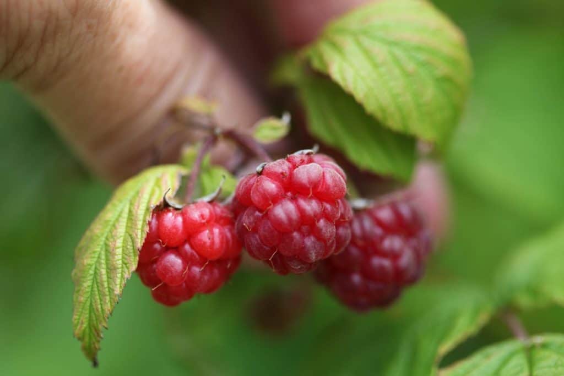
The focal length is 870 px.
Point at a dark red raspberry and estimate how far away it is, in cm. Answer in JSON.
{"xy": [294, 212], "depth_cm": 11.5}
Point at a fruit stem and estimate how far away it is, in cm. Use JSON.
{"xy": [198, 165], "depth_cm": 12.8}
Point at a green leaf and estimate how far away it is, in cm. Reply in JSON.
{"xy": [114, 251], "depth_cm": 11.8}
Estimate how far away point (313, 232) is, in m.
0.115
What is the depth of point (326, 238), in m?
0.115
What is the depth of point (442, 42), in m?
0.139
